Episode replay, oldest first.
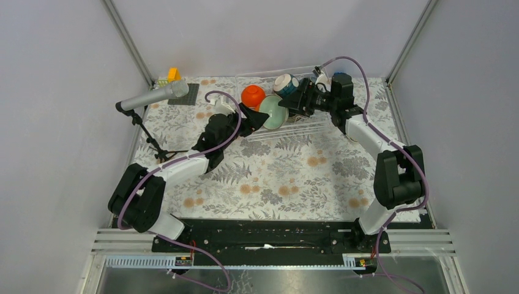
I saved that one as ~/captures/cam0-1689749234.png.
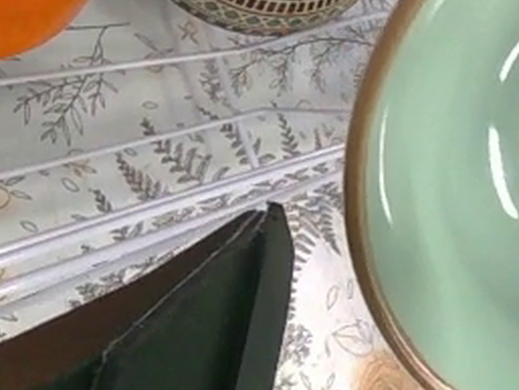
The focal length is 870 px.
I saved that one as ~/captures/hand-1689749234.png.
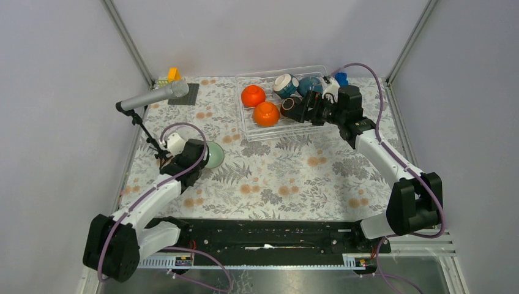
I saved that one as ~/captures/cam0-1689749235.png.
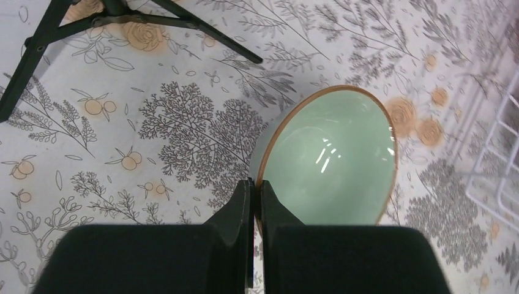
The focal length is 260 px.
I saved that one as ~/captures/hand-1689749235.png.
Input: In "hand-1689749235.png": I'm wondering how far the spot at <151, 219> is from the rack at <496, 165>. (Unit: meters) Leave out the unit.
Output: 0.361
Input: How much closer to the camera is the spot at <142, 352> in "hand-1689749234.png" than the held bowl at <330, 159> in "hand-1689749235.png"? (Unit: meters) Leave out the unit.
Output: 0.102
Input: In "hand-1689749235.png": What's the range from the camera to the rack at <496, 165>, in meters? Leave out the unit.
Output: 0.292
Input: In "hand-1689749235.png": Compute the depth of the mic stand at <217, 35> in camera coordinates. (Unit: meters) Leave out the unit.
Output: 0.209
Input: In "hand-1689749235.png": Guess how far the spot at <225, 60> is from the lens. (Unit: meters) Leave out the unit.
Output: 0.214
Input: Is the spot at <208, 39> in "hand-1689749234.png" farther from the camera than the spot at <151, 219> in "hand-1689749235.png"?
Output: yes
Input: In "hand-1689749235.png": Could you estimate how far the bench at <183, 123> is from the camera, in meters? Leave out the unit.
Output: 0.207
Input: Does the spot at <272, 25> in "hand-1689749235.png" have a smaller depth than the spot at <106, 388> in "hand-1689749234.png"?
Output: no
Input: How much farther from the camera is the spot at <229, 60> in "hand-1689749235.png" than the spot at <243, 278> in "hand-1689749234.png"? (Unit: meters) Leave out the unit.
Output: 0.089
